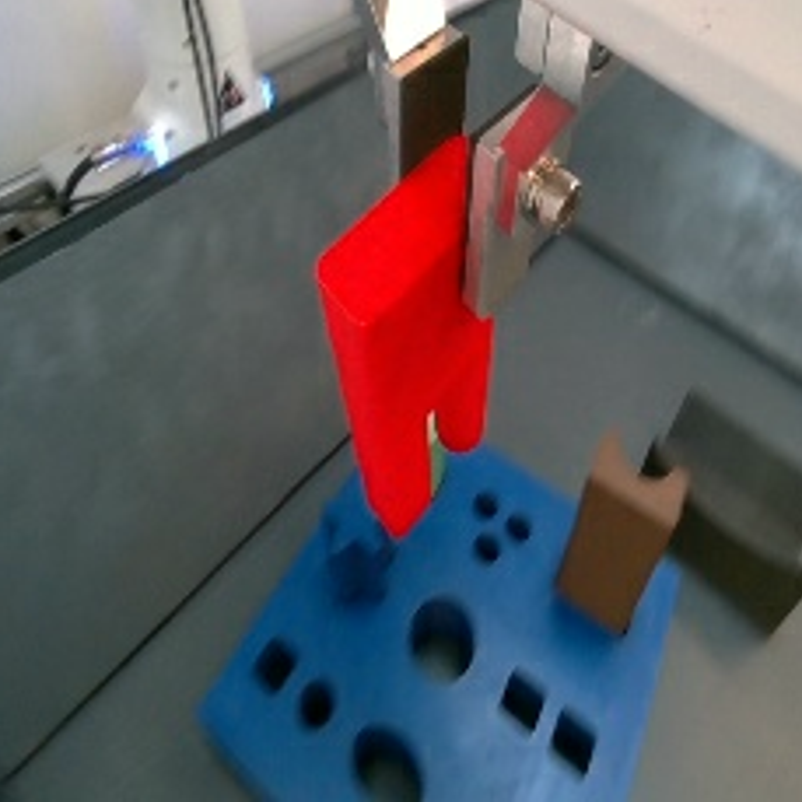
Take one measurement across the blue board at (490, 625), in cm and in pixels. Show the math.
Physical size ≈ 26.7 cm
Opposite edges: (257, 625), (667, 625)
Apparent size = 667 - 257 = 410 px
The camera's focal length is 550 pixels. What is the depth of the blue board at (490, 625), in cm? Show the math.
Distance = focal length × physical size / apparent size = 550 × 26.7 / 410 = 35.8 cm
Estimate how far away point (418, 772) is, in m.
0.327
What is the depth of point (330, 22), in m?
1.017
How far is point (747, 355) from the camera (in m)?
0.561
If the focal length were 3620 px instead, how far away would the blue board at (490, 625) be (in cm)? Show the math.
Distance = focal length × physical size / apparent size = 3620 × 26.7 / 410 = 235.7 cm
